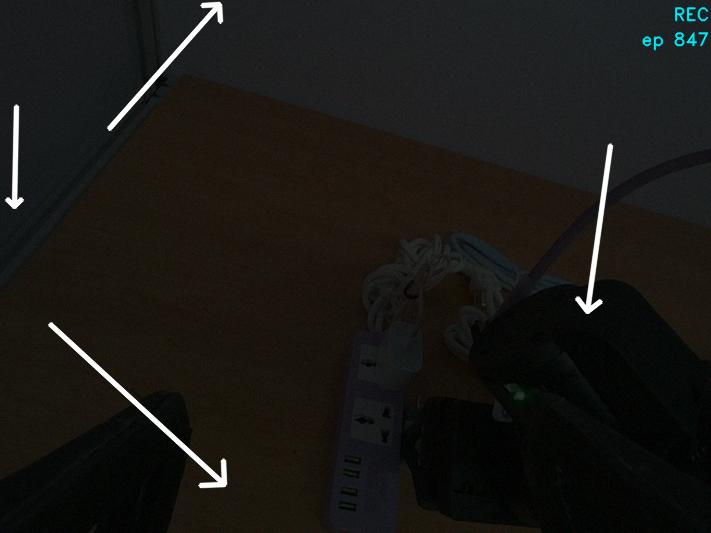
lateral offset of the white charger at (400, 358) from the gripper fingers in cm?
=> Right by 3.4cm.
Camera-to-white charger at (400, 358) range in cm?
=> 33.6cm.
